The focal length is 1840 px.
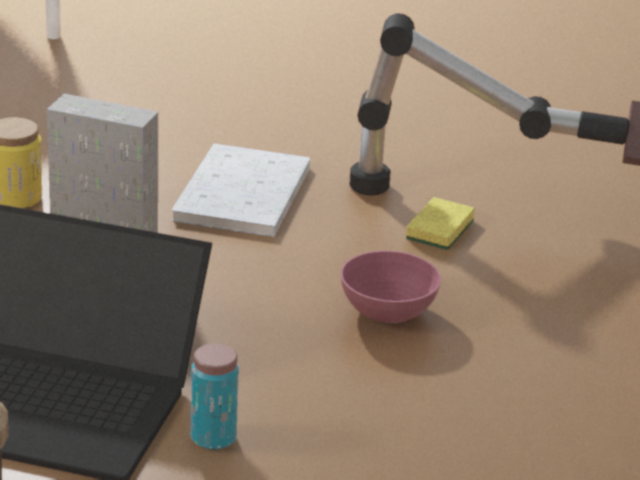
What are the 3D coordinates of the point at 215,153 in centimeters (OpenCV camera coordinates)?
(-17.6, -14.6, 310.1)

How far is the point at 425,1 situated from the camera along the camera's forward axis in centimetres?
379.5

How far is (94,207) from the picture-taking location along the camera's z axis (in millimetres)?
2824

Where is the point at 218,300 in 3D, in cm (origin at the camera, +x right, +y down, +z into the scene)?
(-15.1, 9.0, 272.7)

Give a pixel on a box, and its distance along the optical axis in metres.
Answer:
(103, 162), 2.780 metres

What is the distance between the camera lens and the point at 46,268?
2.561m

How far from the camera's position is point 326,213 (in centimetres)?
297.8

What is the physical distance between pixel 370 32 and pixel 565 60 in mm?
388

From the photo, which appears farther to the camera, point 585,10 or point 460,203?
point 585,10

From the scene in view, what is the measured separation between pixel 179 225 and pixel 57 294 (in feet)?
1.330

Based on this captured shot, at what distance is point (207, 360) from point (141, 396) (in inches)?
6.82

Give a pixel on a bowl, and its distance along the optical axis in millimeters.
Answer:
[390,285], 2760 millimeters

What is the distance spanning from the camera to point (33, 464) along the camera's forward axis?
2.351 m

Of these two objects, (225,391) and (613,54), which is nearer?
(225,391)

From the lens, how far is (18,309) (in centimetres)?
256.2

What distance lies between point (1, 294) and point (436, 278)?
633 mm

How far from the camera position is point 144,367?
8.258ft

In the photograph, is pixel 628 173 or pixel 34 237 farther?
pixel 628 173

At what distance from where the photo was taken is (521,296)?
2.779m
